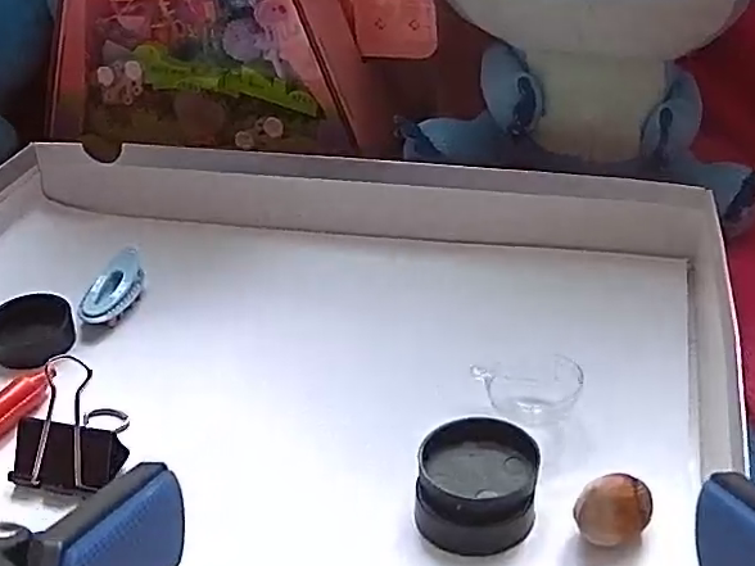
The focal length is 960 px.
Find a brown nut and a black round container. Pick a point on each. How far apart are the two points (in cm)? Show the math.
Brown nut: pixel (611, 510), depth ≈ 24.5 cm
Black round container: pixel (477, 467), depth ≈ 25.9 cm
Offset in the image plane ≈ 3.7 cm
Depth offset = 25.9 - 24.5 = 1.4 cm
Straight-line distance = √(offset in the image plane² + depth offset²) = √(3.7² + 1.4²) = 4.0 cm
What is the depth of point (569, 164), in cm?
40.2
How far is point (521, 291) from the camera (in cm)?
35.5
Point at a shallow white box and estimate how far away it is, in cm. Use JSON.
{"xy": [724, 356], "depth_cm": 28.2}
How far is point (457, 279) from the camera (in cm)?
36.3
